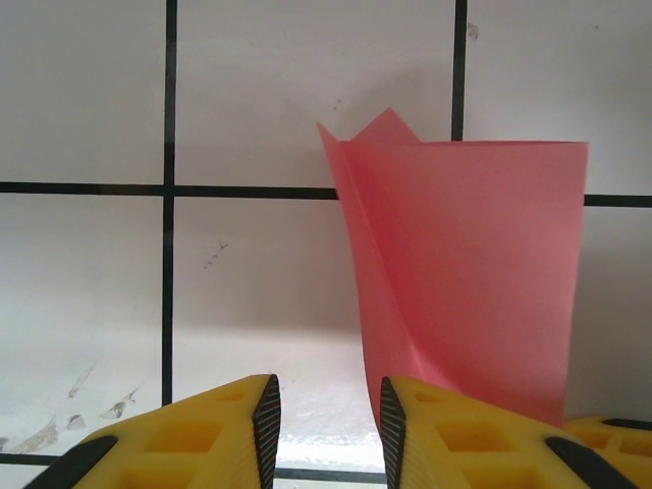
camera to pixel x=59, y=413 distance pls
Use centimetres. 14.7cm.
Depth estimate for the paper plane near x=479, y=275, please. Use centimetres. 13.4cm.
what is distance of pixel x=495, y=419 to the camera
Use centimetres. 7.0cm.
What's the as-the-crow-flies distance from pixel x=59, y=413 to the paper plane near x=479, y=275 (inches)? 6.2in.
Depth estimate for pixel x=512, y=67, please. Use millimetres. 135mm.
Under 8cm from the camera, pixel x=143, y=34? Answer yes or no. No.
